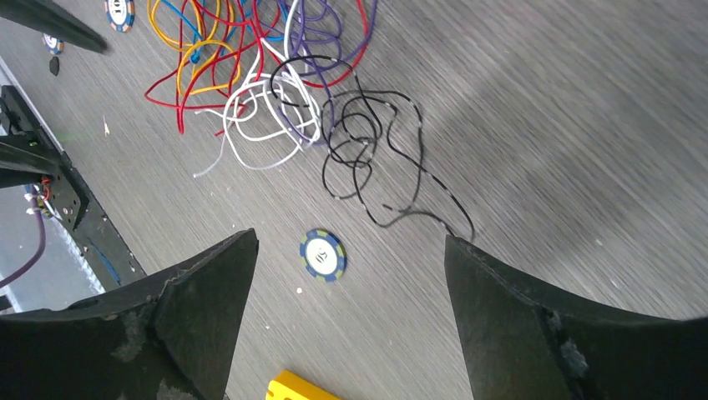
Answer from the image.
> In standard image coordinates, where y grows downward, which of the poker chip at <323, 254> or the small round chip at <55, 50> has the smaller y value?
the small round chip
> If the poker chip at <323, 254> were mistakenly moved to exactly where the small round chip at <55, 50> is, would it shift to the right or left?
left
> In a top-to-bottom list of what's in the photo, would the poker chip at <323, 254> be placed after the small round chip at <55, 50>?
yes
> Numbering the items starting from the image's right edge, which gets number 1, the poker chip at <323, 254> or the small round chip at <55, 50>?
the poker chip
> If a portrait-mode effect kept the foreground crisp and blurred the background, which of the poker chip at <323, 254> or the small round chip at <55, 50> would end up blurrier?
the small round chip
